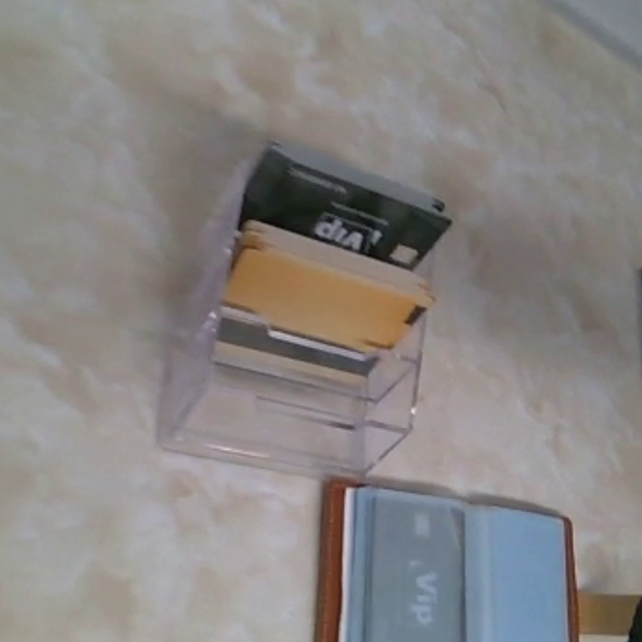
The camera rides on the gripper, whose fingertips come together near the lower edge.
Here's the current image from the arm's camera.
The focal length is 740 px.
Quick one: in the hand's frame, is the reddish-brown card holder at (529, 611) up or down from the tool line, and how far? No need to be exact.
8 inches down
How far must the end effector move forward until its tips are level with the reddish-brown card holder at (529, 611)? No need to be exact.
8 inches
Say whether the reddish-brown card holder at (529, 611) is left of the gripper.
no
